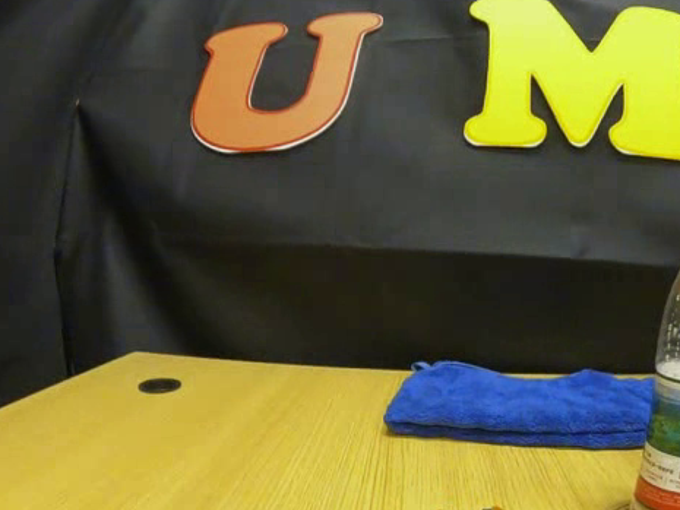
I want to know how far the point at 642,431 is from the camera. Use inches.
12.6
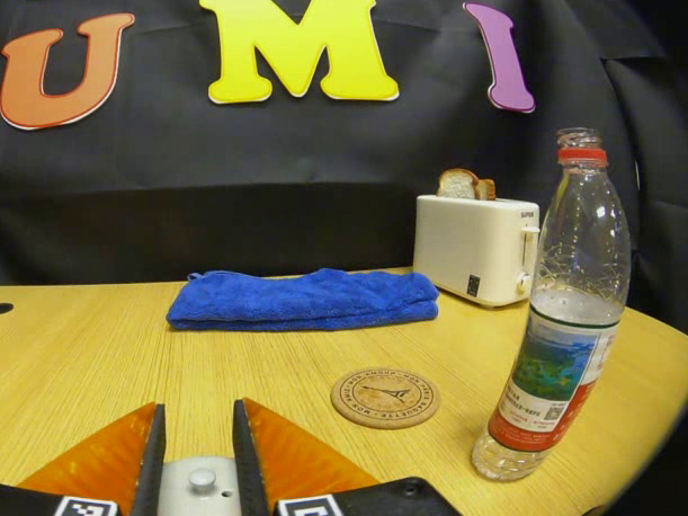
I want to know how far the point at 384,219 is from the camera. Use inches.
25.2
